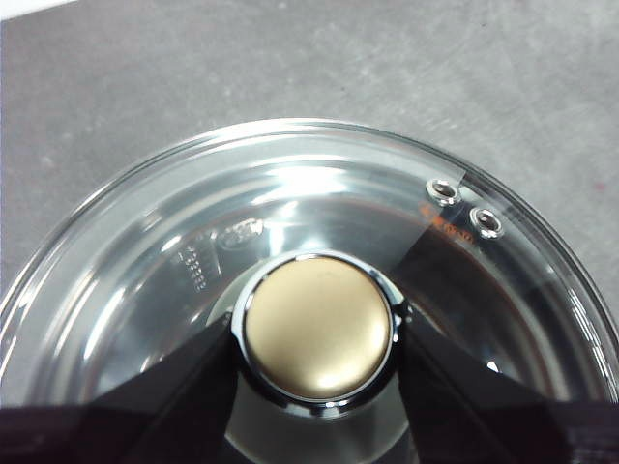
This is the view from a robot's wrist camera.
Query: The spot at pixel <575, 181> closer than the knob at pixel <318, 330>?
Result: no
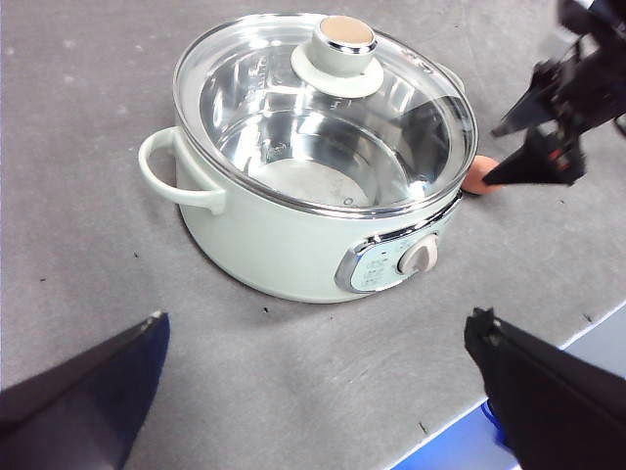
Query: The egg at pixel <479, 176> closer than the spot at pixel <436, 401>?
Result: no
